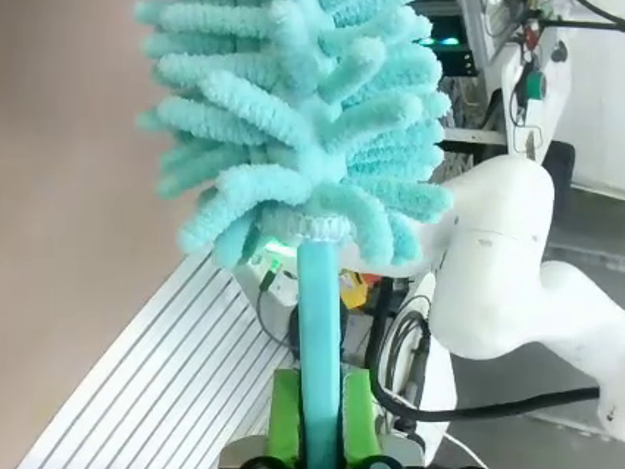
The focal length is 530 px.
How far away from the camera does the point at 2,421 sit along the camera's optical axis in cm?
34.4

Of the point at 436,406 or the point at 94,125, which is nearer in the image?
the point at 94,125

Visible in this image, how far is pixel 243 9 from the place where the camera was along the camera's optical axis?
106mm

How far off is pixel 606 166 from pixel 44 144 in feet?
11.933

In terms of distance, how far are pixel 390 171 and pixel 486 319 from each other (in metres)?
0.469

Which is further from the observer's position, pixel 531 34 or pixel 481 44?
pixel 531 34

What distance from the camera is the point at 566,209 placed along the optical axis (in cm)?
341.1

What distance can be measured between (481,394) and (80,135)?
2770 mm

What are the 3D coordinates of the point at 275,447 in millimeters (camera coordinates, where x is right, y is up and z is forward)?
(-8, -48, 113)

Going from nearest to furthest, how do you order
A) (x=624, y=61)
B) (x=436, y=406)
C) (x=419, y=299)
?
1. (x=419, y=299)
2. (x=436, y=406)
3. (x=624, y=61)

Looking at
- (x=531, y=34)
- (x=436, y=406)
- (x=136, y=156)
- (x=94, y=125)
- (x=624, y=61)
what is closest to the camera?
(x=94, y=125)

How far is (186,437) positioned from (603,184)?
3504mm

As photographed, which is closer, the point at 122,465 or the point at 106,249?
the point at 106,249

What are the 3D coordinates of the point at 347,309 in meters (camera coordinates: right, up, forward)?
(0.062, -0.131, 0.925)

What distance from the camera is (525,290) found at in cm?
56.1

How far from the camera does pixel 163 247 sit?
46.2cm

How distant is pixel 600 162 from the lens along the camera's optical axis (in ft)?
10.631

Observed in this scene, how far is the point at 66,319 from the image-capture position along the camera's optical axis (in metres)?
0.388

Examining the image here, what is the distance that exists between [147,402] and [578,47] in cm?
308.8

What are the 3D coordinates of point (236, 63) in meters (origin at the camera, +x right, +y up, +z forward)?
(-0.016, 0.035, 0.106)

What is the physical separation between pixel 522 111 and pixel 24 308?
1633 mm

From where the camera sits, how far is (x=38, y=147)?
34.8 centimetres

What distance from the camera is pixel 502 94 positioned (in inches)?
63.72
